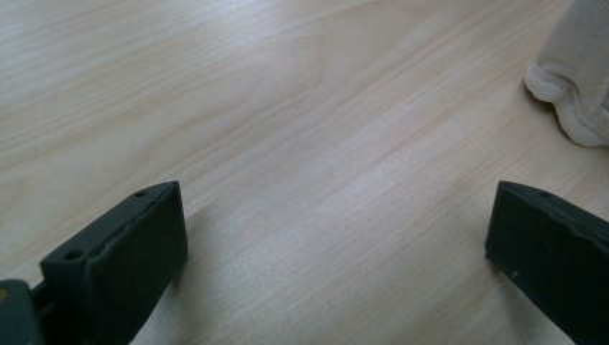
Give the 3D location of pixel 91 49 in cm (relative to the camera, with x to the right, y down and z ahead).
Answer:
(-9.8, -5.6, 14.2)

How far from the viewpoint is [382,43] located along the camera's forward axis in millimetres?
143

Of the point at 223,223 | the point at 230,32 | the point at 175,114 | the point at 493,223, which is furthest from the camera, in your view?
the point at 230,32

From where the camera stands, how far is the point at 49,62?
0.138 m

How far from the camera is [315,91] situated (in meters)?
0.131

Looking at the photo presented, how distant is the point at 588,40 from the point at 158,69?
0.523ft

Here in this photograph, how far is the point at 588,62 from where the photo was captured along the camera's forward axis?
0.336 ft

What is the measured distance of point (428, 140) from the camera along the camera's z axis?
0.120 meters

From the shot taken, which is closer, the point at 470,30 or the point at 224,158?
the point at 224,158

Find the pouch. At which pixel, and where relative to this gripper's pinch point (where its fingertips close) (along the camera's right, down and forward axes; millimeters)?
(573, 92), offset (88, -36, -1)

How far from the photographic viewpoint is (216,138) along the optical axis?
0.394 feet

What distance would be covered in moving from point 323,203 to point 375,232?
0.020 m

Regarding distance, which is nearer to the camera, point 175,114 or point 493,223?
point 493,223

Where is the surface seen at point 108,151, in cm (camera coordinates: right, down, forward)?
(-7.5, -0.8, 11.8)

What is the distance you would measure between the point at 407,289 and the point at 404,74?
8.9 centimetres

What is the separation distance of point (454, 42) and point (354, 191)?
0.092 m

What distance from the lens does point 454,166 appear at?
0.115 metres

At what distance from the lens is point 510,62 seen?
138mm
